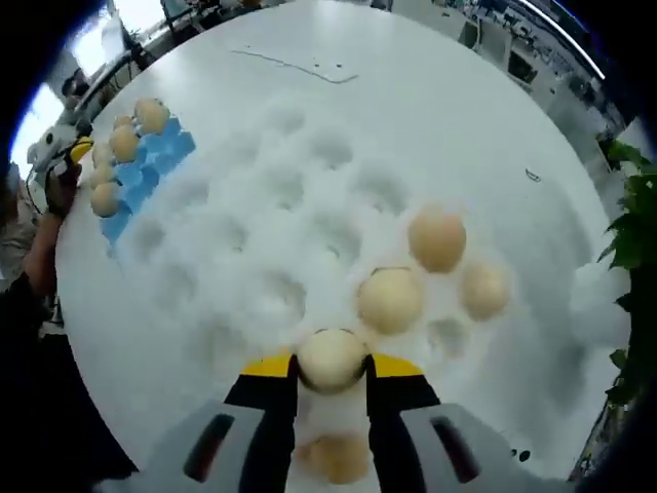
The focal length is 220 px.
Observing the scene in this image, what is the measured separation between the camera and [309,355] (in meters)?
0.10

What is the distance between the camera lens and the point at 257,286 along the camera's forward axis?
0.404 feet

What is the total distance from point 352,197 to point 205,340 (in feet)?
0.44

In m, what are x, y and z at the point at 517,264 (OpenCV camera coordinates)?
(0.195, 0.010, 0.165)

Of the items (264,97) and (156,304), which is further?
(264,97)

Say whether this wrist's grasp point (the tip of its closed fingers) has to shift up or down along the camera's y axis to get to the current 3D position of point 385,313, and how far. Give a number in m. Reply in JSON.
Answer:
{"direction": "up", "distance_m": 0.025}

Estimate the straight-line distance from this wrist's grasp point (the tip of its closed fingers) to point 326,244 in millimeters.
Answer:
63

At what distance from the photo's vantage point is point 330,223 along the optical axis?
0.13m

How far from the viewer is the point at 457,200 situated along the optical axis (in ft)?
0.58

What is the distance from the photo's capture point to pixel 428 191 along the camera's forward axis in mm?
143

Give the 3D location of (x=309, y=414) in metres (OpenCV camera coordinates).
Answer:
(-0.014, 0.097, 0.104)

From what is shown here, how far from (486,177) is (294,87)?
9.94 inches

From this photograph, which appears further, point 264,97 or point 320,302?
point 264,97

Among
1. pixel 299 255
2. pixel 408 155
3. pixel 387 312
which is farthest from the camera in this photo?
pixel 408 155

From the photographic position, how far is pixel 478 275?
0.12 m

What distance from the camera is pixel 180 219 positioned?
13.0 centimetres

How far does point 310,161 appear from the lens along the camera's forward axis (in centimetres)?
14.4

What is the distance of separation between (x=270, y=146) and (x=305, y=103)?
0.06 meters

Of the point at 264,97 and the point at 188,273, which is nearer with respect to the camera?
the point at 188,273

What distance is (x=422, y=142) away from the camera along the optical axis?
192 millimetres

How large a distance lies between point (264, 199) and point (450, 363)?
0.17 metres

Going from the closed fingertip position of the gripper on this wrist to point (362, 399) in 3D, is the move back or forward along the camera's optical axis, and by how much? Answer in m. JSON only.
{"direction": "back", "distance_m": 0.019}

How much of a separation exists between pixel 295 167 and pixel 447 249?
11.4 cm

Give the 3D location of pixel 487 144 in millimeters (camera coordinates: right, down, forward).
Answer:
(203, -145, 202)

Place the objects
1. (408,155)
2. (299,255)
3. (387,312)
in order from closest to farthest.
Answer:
(387,312) < (299,255) < (408,155)

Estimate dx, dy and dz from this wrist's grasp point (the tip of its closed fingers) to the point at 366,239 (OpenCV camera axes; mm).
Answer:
(10, -64, 4)

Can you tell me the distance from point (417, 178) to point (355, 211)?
0.06 m
